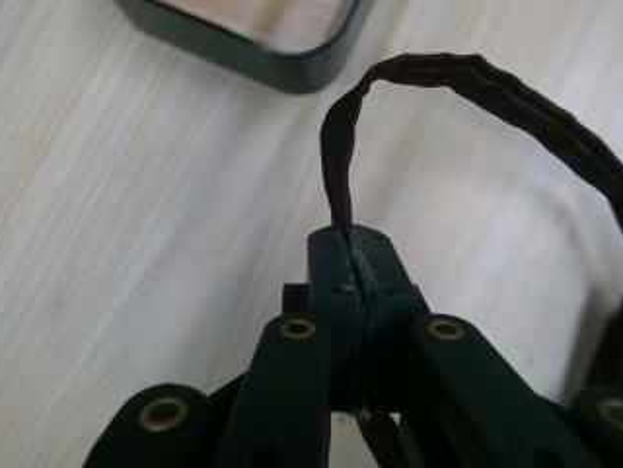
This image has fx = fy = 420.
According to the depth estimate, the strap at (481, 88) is 15 cm from the camera.
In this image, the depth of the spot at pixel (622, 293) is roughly 15 cm.
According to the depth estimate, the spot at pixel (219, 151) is 16 cm from the camera.
